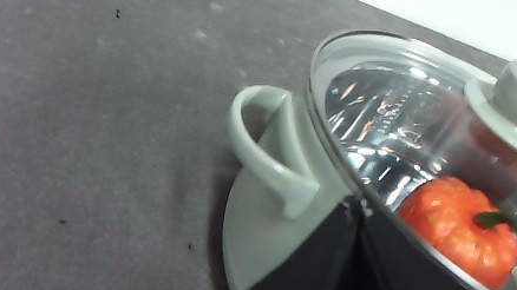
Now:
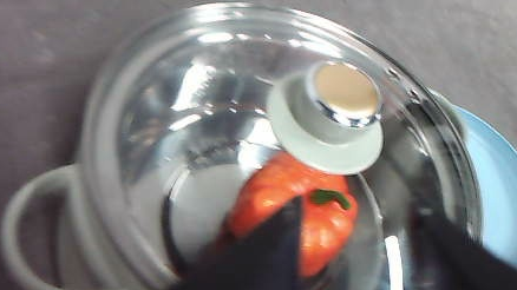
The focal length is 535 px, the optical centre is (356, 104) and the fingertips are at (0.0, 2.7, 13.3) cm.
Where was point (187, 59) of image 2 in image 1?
[387, 78]
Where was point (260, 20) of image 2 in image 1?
[449, 67]
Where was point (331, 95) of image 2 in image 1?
out of view
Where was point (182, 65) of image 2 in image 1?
[380, 82]
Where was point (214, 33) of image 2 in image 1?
[411, 65]
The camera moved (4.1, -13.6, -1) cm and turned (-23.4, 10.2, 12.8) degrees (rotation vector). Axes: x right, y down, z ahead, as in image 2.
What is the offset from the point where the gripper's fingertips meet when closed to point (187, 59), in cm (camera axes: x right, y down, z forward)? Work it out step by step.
Same point in image 1: (387, 78)
Lens distortion: small
With the camera's turn undone = (387, 78) rotated by (23.4, -10.2, -12.8) degrees = (255, -155)
Shift in y = -155 - 59 = -214 px
Pixels from centre = -155 - 104 = -259 px
Depth = (focal length · move down - pixels from centre · move ahead) / shift = (535 · (-13.6) - (-259) · (-1)) / (-214) = (-7276 - 259) / (-214) = -7535 / (-214) = 35.2 cm
Right of the camera = (x - centre x) · depth / focal length = (187 - 356) · 35.2 / 535 = -11.1 cm
Down from the camera = (y - centre y) · depth / focal length = (59 - 104) · 35.2 / 535 = -3.0 cm
Offset = (right, down, depth) - fingertips = (-11.1, -3.0, 35.2) - (0.0, 2.7, 13.3) = (-11.1, -5.7, 21.9) cm
Would closing now pinch that exact spot? no
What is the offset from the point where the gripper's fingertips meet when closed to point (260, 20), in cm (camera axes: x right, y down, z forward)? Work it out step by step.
Same point in image 1: (449, 67)
Lens distortion: small
With the camera's turn undone = (449, 67) rotated by (23.4, -10.2, -12.8) degrees = (320, -181)
Shift in y = -181 - 20 = -201 px
Pixels from centre = -181 - 104 = -285 px
Depth = (focal length · move down - pixels from centre · move ahead) / shift = (535 · (-13.6) - (-285) · (-1)) / (-201) = (-7276 - 285) / (-201) = -7561 / (-201) = 37.6 cm
Right of the camera = (x - centre x) · depth / focal length = (260 - 356) · 37.6 / 535 = -6.7 cm
Down from the camera = (y - centre y) · depth / focal length = (20 - 104) · 37.6 / 535 = -5.9 cm
Offset = (right, down, depth) - fingertips = (-6.7, -5.9, 37.6) - (0.0, 2.7, 13.3) = (-6.7, -8.6, 24.3) cm
Would closing now pinch that exact spot? no
